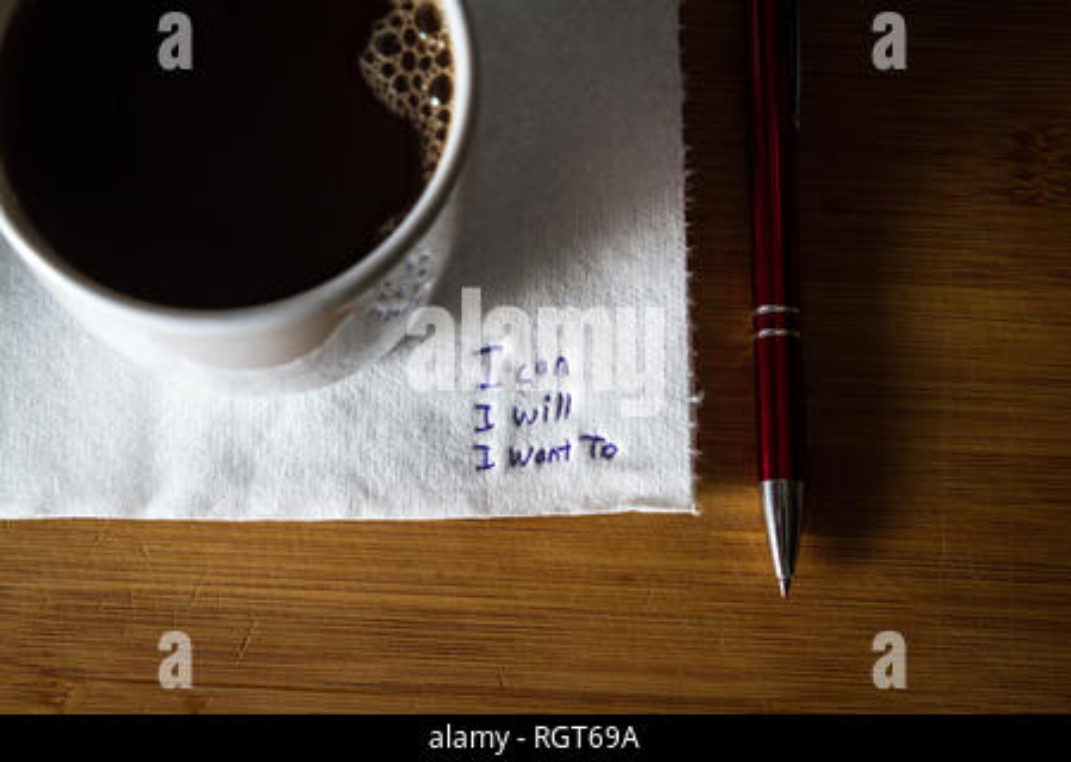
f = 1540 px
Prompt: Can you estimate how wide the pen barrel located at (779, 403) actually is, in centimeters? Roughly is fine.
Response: 1 cm

